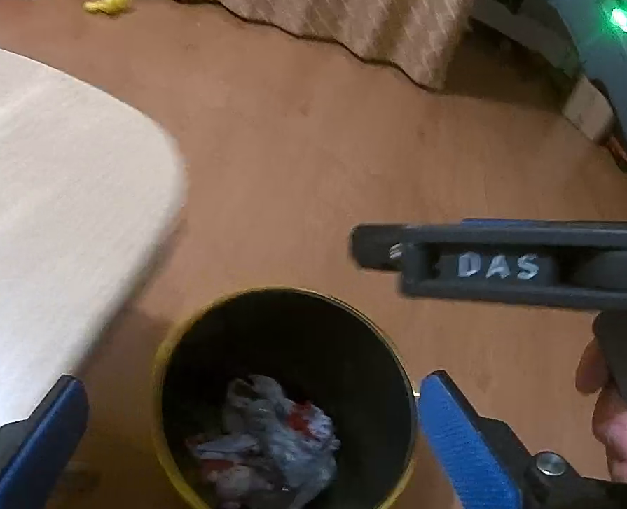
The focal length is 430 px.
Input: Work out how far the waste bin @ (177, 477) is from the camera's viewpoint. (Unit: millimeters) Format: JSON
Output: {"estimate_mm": 280}
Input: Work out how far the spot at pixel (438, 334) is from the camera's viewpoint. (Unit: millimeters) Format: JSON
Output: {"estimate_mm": 806}
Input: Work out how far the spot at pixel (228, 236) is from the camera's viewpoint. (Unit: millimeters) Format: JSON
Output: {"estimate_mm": 804}
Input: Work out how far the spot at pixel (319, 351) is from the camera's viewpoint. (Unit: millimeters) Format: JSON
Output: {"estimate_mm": 491}
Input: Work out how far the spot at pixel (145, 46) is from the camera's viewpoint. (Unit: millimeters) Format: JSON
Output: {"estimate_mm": 1217}
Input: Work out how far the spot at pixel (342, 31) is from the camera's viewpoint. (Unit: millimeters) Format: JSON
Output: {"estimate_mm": 1553}
